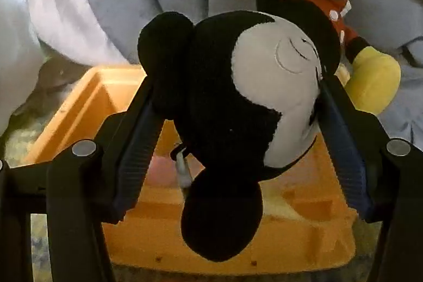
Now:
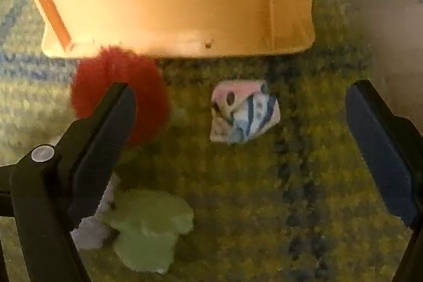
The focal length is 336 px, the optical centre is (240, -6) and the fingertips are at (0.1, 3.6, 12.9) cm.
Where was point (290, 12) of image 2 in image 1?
[335, 237]
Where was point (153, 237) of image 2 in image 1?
out of view
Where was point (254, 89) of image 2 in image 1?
out of view
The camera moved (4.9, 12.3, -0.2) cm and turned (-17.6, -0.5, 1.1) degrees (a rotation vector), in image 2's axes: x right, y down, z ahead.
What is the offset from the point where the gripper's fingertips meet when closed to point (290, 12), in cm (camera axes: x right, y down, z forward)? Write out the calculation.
Match in image 1: (335, 237)
Lens distortion: too large to triangulate
Depth by eye ≈ 29.7 cm
Right of the camera = (x − centre x) × depth ÷ focal length = (290 − 240) × 29.7 ÷ 336 = 4.4 cm
Down from the camera = (y − centre y) × depth ÷ focal length = (12 − (-6)) × 29.7 ÷ 336 = 1.6 cm
Offset = (right, down, depth) − fingertips = (4.4, 1.6, 29.7) − (0.1, 3.6, 12.9) = (4.3, -2.0, 16.8) cm
Between the fingers? no
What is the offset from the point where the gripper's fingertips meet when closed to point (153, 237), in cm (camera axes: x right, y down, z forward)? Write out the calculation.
Match in image 1: out of view, so can't triangulate
Depth by eye ≈ 15.4 cm
Right of the camera ≈ -5.1 cm
Down from the camera ≈ 14.2 cm
Offset = (right, down, depth) − fingertips = (-5.1, 14.2, 15.4) − (0.1, 3.6, 12.9) = (-5.2, 10.6, 2.5) cm
Between the fingers? no
